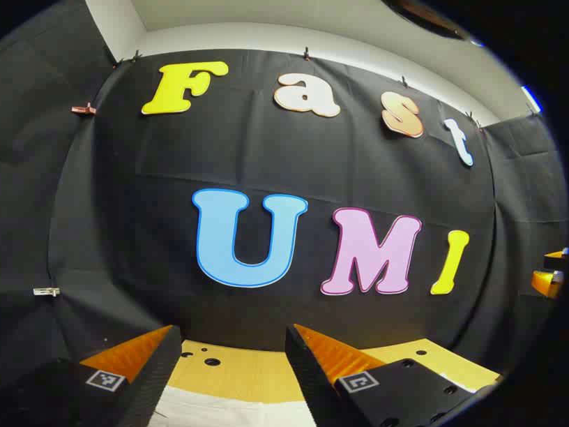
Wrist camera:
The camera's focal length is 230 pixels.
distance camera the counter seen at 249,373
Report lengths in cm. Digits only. 56.0
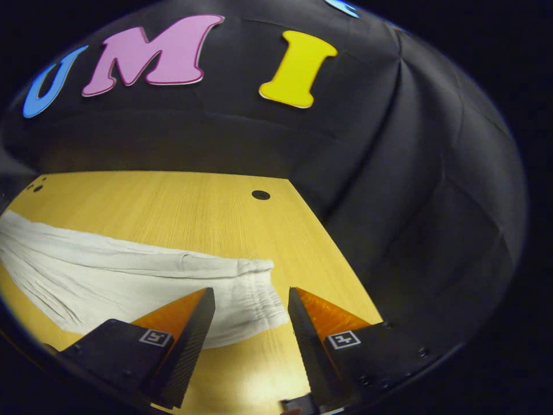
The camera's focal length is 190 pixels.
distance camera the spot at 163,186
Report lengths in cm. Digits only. 48.3
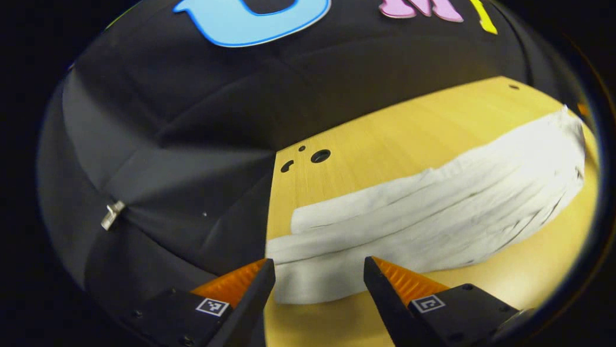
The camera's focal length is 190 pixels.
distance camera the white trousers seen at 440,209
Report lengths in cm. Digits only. 21.5
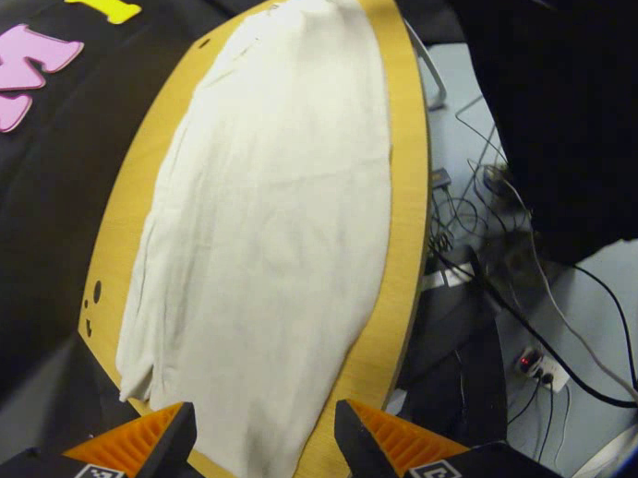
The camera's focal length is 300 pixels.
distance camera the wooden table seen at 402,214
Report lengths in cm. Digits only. 21.6
